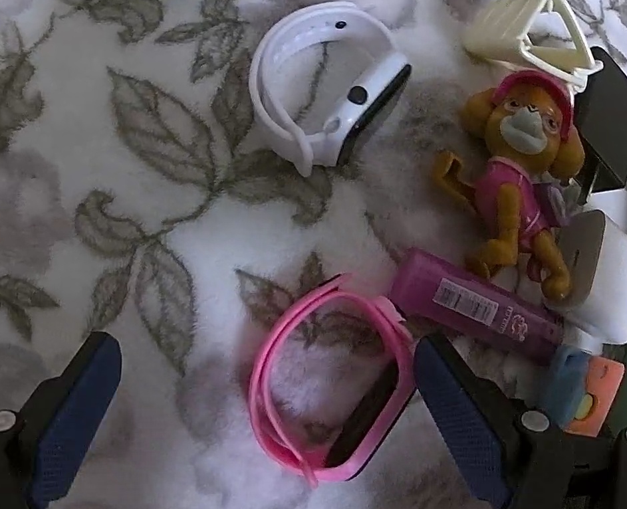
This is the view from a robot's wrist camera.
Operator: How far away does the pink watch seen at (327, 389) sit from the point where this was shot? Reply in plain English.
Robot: 133 millimetres.
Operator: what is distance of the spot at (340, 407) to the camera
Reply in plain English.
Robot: 133 millimetres.
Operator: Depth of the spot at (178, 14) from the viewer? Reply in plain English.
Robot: Depth: 132 millimetres.
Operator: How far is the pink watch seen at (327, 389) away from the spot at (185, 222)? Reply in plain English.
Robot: That's roughly 73 millimetres.
